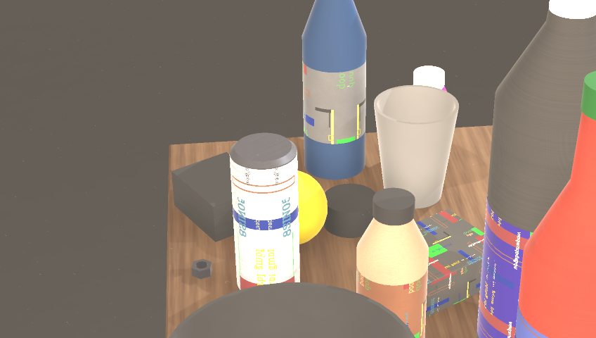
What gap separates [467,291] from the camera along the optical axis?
940 mm

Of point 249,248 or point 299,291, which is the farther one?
point 249,248

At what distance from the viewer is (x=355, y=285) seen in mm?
964

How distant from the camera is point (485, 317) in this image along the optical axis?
32.25 inches

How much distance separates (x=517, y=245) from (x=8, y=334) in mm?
1655

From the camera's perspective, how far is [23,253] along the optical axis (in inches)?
97.12

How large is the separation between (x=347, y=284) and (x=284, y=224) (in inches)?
3.63

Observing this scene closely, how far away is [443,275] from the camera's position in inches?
36.01

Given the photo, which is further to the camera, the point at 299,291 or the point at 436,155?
the point at 436,155

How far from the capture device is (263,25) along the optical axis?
11.422ft

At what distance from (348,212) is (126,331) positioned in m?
1.309

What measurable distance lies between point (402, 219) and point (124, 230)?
1790 mm

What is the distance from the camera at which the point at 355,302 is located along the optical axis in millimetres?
799

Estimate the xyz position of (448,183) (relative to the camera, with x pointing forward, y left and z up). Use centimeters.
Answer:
(110.1, -14.4, -1.4)

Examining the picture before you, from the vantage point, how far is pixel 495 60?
3.239m

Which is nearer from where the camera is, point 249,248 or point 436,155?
point 249,248

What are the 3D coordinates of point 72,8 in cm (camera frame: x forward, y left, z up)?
(362.8, 71.3, 50.8)
